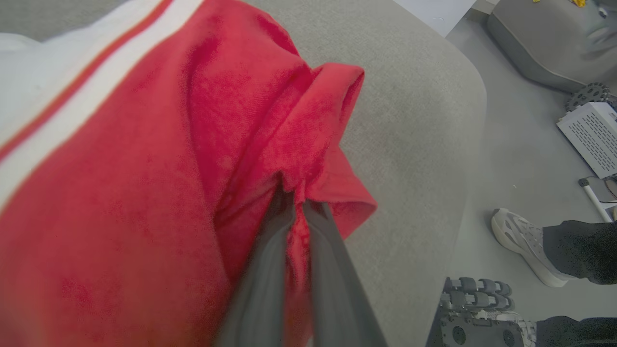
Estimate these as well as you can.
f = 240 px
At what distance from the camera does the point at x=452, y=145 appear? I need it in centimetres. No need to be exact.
The point at x=452, y=145 sits about 23 cm away.
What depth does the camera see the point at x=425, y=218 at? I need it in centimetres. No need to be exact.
Estimated at 18 cm.
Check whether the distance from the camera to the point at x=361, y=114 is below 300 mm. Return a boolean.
true
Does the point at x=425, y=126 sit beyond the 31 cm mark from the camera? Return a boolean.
false
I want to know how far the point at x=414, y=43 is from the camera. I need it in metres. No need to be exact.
Estimated at 0.30 m.
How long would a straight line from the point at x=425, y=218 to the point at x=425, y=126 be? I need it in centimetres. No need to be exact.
My estimate is 10 cm.
